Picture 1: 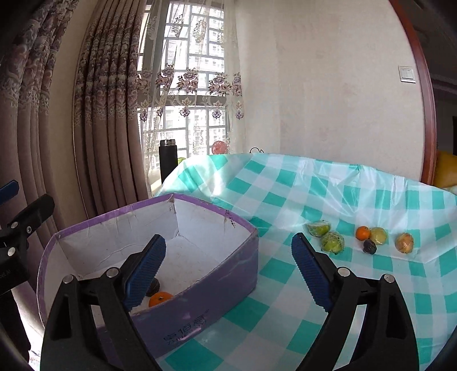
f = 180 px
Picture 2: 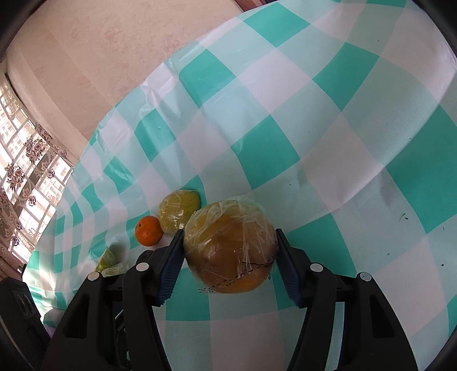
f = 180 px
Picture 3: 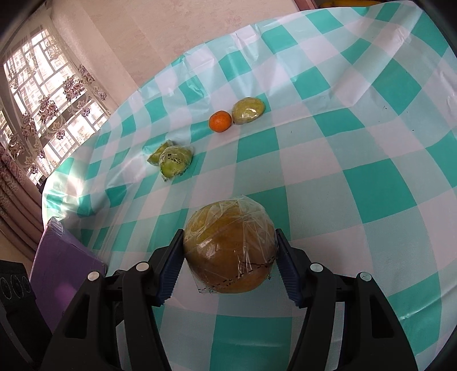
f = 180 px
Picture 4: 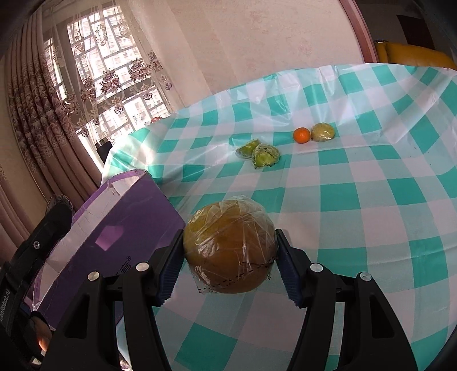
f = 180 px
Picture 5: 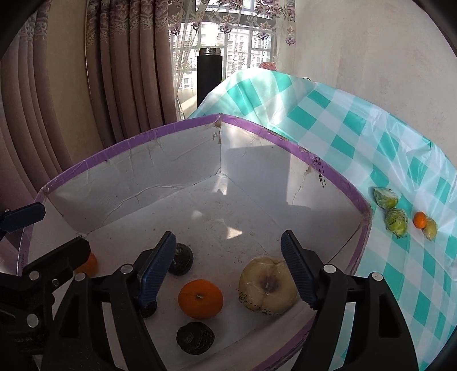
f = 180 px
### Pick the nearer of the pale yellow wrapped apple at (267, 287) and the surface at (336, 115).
the pale yellow wrapped apple at (267, 287)

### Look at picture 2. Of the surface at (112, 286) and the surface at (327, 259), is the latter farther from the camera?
yes

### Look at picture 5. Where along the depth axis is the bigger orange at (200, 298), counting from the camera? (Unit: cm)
around 14.0 centimeters

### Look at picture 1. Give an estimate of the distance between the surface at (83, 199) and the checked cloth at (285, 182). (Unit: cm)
around 92.2 centimeters

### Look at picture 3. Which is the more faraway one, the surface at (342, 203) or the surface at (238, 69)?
the surface at (238, 69)

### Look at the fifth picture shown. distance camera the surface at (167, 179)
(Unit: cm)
around 27.1 centimeters

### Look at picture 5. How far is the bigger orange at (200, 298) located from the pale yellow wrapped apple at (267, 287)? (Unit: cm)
around 6.6 centimeters

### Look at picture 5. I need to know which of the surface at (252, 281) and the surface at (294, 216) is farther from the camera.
the surface at (294, 216)

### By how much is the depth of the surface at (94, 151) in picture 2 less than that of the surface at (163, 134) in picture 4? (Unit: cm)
28.5 centimeters

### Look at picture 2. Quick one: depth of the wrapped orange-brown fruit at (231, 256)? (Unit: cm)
around 8.6 centimeters

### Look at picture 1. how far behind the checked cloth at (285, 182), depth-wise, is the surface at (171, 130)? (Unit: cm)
around 72.0 centimeters

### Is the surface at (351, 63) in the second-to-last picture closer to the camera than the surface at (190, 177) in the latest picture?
no

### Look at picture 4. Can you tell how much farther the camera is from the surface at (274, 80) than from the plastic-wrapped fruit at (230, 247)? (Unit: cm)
around 31.9 centimeters

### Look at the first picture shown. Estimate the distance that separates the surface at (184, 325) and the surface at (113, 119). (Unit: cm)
around 84.0 centimeters

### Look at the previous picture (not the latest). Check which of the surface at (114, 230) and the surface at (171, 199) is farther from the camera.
the surface at (171, 199)

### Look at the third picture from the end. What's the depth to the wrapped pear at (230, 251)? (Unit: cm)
around 8.7 centimeters

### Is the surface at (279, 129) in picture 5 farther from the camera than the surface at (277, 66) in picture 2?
yes

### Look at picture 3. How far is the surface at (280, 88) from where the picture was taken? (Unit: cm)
around 27.2 centimeters

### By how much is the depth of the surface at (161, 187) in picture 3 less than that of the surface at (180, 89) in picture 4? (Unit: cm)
75.7 centimeters

